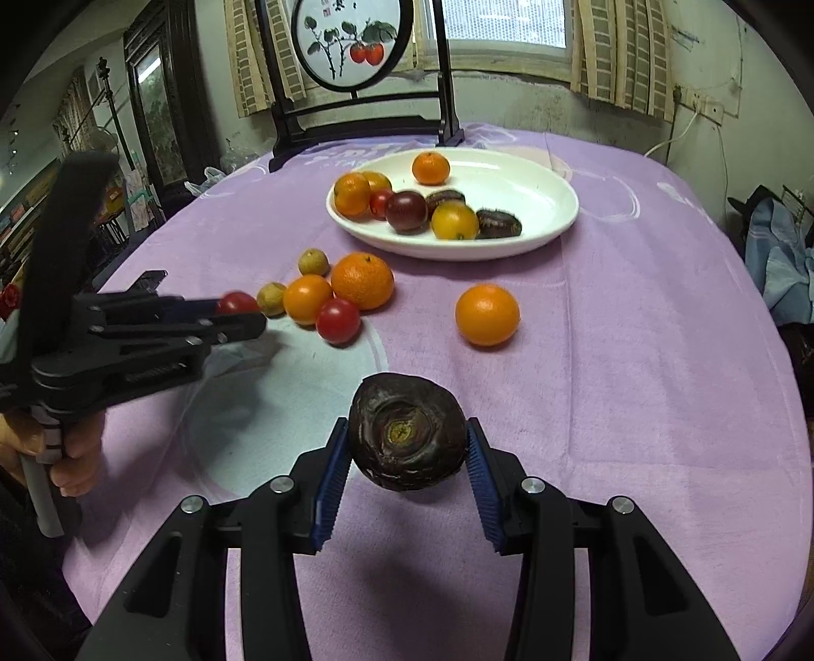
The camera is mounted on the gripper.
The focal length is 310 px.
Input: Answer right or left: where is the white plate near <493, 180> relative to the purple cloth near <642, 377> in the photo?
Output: Left.
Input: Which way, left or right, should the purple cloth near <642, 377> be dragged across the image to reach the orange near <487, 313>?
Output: Left.
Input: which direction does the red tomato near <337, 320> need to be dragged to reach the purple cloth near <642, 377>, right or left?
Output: Right.
